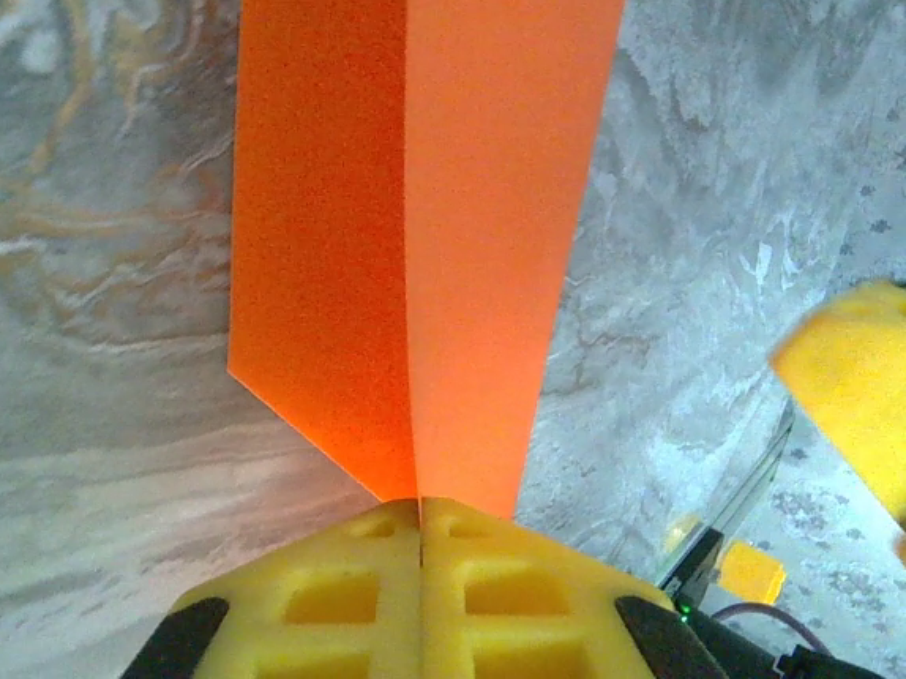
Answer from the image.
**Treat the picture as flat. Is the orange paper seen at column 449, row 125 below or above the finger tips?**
Above.

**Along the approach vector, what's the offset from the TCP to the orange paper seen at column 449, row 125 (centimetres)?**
3.2 centimetres.

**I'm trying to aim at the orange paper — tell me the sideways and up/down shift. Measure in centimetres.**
Right by 0.5 centimetres, up by 5.4 centimetres.

